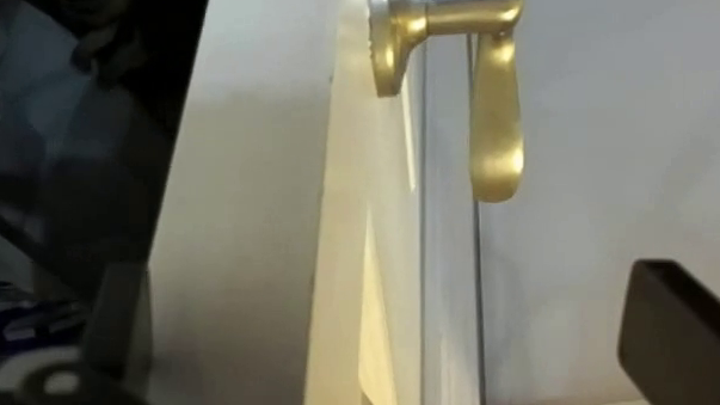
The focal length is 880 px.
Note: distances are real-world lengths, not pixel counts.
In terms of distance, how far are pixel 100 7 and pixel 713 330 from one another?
2.506 ft

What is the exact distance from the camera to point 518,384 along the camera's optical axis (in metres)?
0.761

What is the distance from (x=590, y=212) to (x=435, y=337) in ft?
0.748

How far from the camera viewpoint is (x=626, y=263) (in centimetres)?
78.8

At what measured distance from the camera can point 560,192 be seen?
86.4 cm

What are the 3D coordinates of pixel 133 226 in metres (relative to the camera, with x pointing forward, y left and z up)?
(1.064, 0.283, -0.030)

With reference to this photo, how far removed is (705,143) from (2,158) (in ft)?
2.246

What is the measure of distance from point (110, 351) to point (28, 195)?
0.887 m

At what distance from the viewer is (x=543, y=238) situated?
2.758ft

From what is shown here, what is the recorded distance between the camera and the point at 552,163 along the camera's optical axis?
89.1 cm

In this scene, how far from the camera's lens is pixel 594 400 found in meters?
0.724

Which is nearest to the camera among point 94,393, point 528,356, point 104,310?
point 94,393

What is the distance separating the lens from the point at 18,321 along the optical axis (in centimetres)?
71.3

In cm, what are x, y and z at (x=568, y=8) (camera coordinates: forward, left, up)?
(101.0, -22.5, 21.2)

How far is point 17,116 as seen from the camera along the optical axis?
0.936 meters

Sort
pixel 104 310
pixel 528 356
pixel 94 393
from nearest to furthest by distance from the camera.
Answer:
pixel 94 393
pixel 104 310
pixel 528 356

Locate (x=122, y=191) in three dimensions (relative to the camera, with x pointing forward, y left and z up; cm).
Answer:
(106.6, 29.7, 1.4)

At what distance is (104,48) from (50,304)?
1.011ft

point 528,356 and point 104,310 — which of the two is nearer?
point 104,310

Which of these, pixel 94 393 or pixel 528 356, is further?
pixel 528 356

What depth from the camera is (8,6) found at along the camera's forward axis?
89.4cm

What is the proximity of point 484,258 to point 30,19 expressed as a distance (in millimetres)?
545
